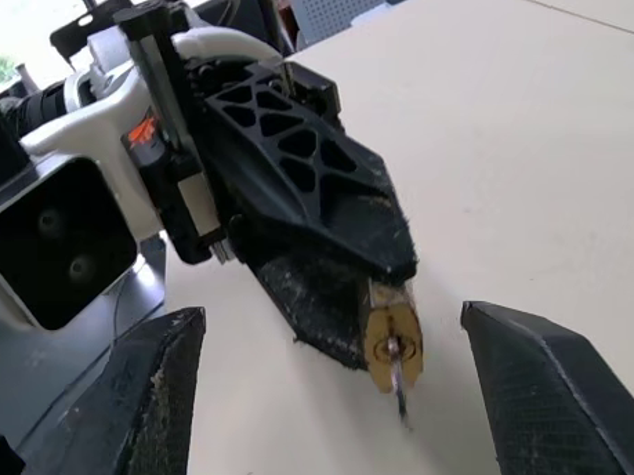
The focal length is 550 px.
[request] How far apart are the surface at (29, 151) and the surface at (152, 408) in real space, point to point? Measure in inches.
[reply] About 4 in, straight-line.
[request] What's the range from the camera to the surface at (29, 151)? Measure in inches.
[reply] 6 in or so.
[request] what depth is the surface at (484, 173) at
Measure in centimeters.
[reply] 34 cm.
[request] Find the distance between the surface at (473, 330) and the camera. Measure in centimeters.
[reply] 10 cm, roughly.
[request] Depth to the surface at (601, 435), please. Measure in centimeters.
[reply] The depth is 6 cm.
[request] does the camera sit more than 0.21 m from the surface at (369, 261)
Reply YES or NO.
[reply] NO.
